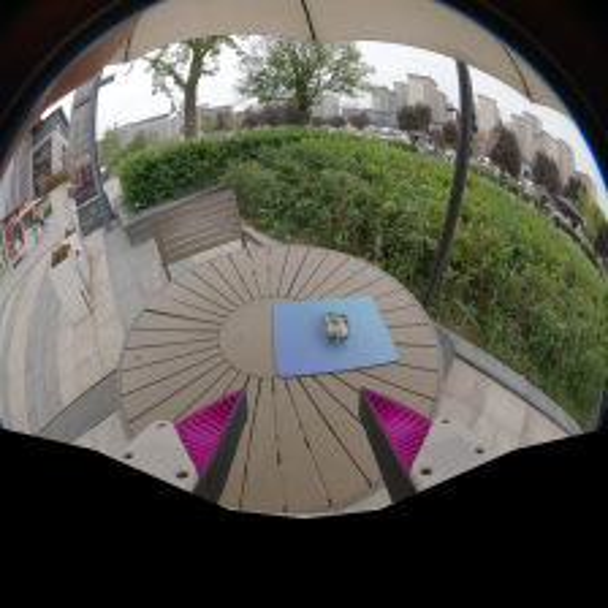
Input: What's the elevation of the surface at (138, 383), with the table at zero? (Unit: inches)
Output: 0.0
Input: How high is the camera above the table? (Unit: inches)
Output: 16.3
